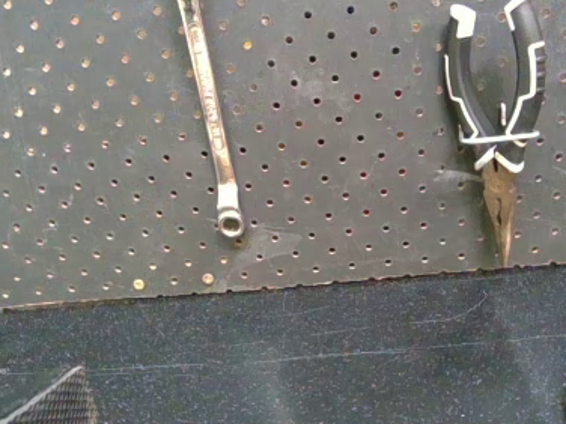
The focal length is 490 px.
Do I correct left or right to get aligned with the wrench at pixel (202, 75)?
Confirmed: left.

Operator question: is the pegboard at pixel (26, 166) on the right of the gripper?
no

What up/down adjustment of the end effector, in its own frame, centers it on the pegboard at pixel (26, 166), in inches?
It's 1.8 in down in the gripper's frame.

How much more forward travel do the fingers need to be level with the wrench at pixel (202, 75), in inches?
It's 8.8 in.

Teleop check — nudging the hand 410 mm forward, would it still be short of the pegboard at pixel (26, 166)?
no

